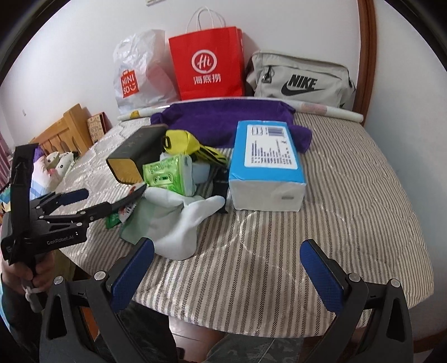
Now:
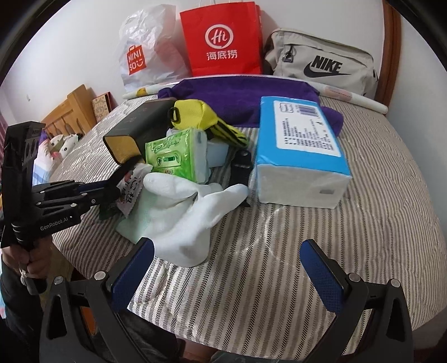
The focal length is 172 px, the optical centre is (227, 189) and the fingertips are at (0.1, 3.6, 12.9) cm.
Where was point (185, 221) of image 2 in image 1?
[175, 224]
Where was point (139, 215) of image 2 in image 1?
[140, 223]
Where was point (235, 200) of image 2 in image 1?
[213, 207]
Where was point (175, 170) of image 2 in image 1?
[168, 186]
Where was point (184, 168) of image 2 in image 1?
[176, 185]
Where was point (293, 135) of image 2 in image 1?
[259, 154]
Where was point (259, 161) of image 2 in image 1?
[230, 177]
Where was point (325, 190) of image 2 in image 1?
[286, 196]
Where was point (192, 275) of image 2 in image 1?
[184, 266]
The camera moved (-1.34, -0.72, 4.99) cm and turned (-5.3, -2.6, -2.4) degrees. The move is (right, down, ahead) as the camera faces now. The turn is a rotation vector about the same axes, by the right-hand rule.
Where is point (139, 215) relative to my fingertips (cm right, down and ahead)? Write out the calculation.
In image 1: (140, 223)
Lens distortion: too large to triangulate
Depth: about 15.9 cm
Right of the camera: about -9.0 cm
Down from the camera: about 2.7 cm
Offset = (right, down, depth) - fingertips = (-9.0, 2.7, 15.9) - (0.1, 3.6, 12.9) = (-9.1, -0.9, 3.0) cm
Between the fingers? no
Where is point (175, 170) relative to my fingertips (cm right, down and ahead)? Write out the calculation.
In image 1: (168, 186)
Lens distortion: small
Without the rotation = (168, 186) rotated by (5.3, 2.6, 2.4) degrees = (177, 168)
Parallax in x = 177 - 175 = 2 px, too small to triangulate
Depth: about 15.4 cm
Right of the camera: about -4.8 cm
Down from the camera: about -1.8 cm
Offset = (right, down, depth) - fingertips = (-4.8, -1.8, 15.4) - (0.1, 3.6, 12.9) = (-4.9, -5.4, 2.5) cm
Between the fingers? no
